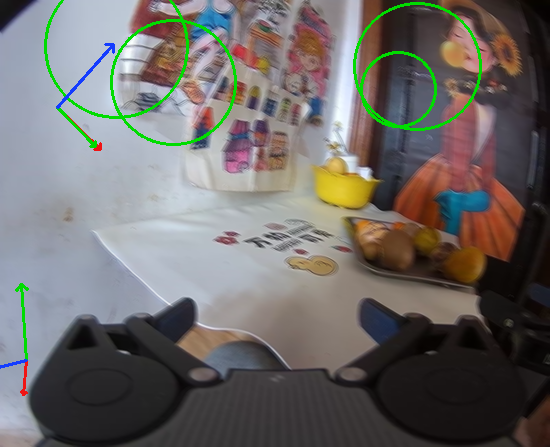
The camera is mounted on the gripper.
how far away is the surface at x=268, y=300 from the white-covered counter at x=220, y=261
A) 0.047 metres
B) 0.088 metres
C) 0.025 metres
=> B
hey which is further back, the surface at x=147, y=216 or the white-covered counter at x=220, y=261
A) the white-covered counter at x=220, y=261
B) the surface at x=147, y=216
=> B
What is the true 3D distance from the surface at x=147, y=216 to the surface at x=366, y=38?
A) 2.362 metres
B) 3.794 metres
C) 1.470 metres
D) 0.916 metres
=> D
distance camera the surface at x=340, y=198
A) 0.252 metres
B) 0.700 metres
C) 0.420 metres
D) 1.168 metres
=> B
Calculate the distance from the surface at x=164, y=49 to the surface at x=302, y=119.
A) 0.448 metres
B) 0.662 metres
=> A
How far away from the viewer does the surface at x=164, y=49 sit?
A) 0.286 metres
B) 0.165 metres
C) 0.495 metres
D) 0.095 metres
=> A
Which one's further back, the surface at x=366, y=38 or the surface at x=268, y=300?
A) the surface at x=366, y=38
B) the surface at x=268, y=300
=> A
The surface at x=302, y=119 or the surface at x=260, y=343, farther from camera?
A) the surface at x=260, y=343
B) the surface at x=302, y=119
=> B
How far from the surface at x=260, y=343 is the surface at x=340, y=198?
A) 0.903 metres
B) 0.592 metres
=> B
